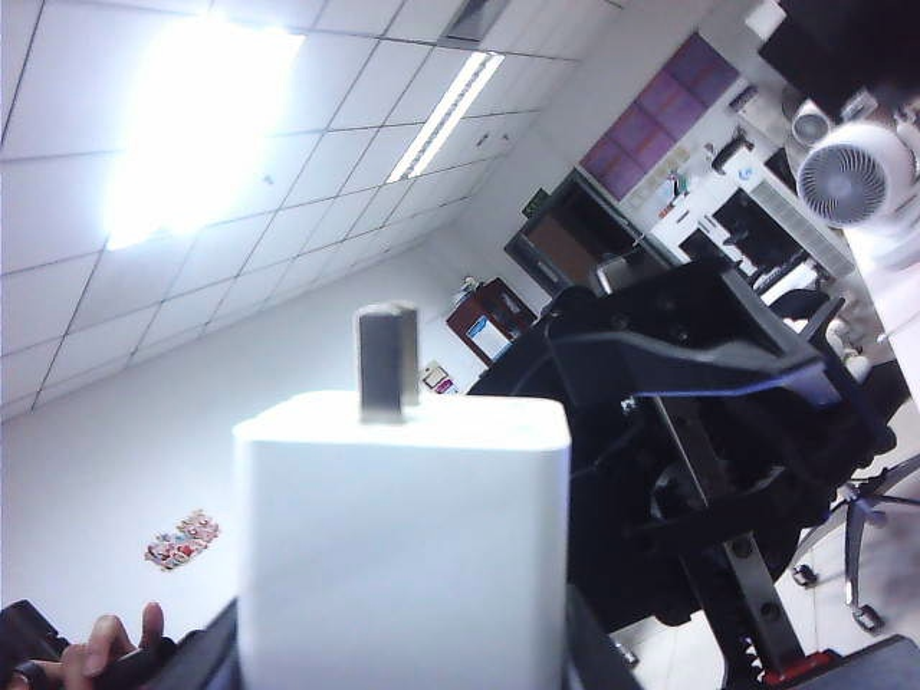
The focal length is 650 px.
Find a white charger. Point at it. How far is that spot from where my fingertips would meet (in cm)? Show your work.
Where the fingertips would meet: pixel (407, 597), depth ≈ 9.6 cm
White charger: pixel (401, 541), depth ≈ 8.3 cm
Ahead = object depth − fingertip depth = 8.3 − 9.6 = -1.3 cm
Right of the fingertips ≈ 0.0 cm
Down from the fingertips ≈ -1.2 cm
Total distance = √(ahead² + right² + down²) = √((-1.3)² + 0.0² + (-1.2)²) = 1.8 cm
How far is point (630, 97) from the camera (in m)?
5.987
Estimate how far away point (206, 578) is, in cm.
366.7
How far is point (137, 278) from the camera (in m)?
3.426
